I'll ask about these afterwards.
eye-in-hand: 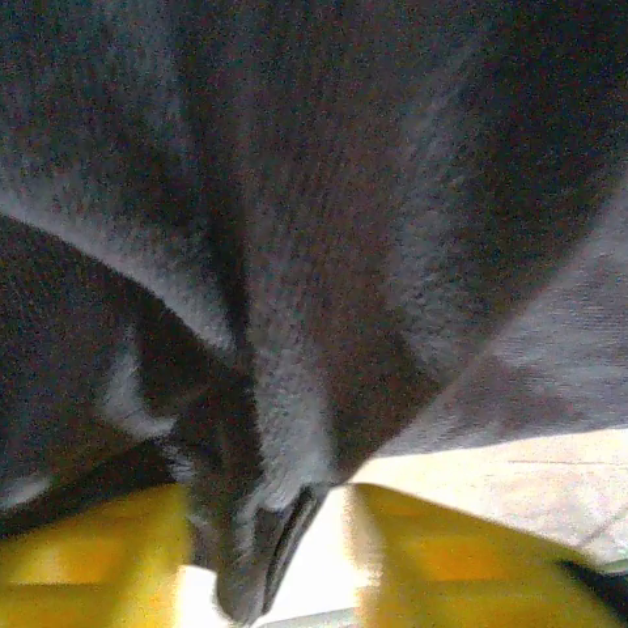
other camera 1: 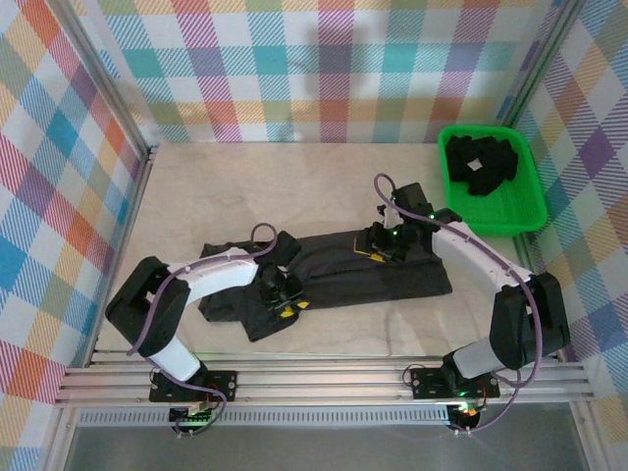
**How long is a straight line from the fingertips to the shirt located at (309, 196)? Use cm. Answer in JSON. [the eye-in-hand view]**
{"answer_cm": 5.7}

